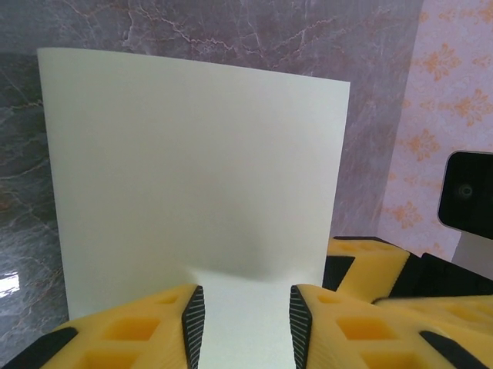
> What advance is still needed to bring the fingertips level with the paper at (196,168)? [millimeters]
19 mm.
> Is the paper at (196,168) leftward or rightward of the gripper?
Left.
